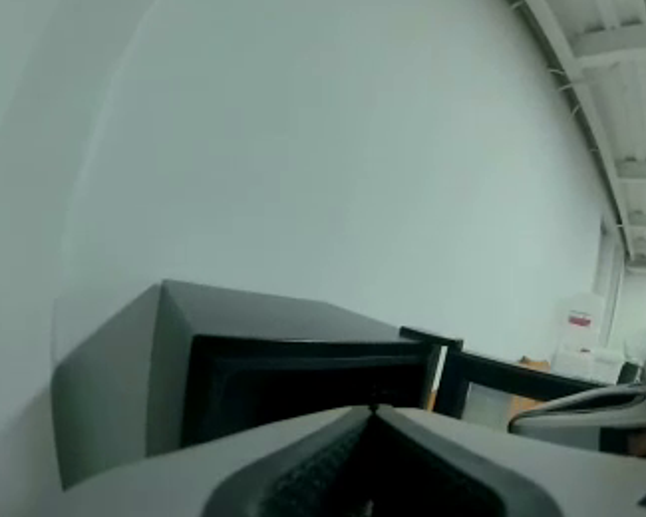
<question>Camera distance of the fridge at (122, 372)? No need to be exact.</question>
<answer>about 0.51 m</answer>
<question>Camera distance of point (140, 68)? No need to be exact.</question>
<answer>about 0.47 m</answer>
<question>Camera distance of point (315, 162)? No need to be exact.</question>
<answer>about 0.69 m</answer>
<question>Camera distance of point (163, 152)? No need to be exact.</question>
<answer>about 0.52 m</answer>
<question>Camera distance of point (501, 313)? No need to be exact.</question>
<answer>about 1.29 m</answer>
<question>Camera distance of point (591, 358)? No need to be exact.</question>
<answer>about 1.70 m</answer>
